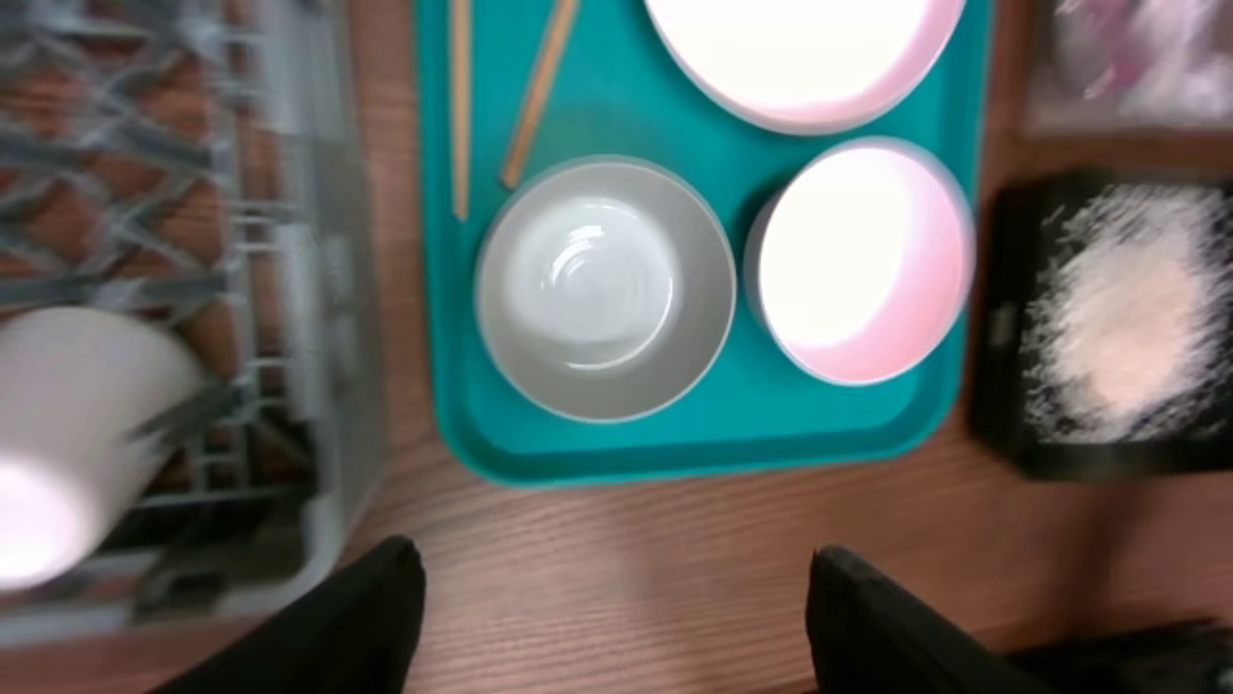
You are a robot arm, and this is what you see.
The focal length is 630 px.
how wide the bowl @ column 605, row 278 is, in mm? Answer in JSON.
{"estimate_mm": 121}
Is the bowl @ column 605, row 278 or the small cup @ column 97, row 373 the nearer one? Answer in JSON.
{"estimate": "small cup"}
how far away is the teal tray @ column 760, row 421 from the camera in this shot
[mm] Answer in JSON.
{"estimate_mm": 366}
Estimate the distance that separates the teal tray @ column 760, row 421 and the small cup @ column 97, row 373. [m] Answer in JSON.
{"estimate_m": 0.308}
